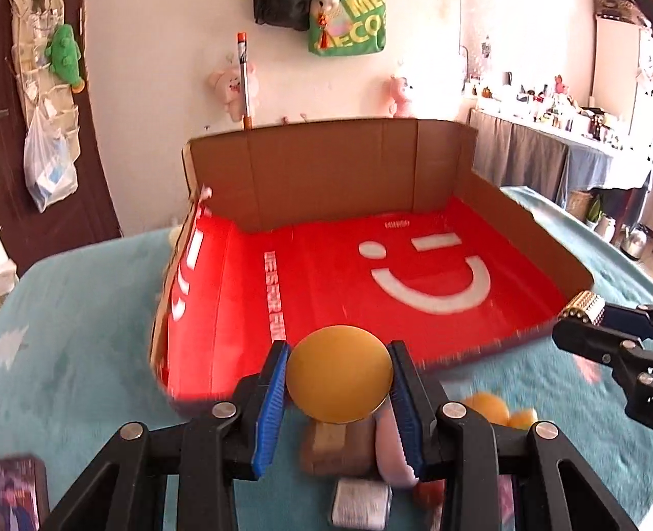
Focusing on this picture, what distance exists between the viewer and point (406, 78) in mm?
1239

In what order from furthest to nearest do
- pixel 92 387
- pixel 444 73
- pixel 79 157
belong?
1. pixel 444 73
2. pixel 79 157
3. pixel 92 387

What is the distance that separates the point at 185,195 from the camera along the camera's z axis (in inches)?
53.29

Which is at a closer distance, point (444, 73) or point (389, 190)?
point (389, 190)

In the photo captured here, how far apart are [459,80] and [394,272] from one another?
4.988 ft

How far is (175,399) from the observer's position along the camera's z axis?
177 mm

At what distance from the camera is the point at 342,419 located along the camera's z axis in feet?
0.321

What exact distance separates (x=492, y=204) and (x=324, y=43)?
1032 millimetres

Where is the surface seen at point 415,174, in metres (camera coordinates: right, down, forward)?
(0.119, -0.123, 0.404)

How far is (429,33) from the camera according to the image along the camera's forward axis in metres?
1.158

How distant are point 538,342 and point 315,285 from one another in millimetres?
230

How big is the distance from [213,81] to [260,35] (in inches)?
10.87

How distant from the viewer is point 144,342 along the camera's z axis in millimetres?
261

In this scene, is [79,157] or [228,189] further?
[79,157]

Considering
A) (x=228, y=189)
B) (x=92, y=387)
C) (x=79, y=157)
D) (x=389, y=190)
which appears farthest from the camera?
(x=79, y=157)

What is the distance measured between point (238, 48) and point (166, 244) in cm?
97.7

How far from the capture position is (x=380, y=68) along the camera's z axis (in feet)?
4.040

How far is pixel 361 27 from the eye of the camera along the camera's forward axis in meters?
0.975

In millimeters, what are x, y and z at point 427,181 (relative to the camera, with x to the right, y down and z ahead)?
(141, -118, 415)

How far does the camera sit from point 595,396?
0.604ft

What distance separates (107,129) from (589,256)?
165.2 centimetres

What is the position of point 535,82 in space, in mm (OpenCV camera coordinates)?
(1214, -1087, 1325)

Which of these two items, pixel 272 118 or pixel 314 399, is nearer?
pixel 314 399
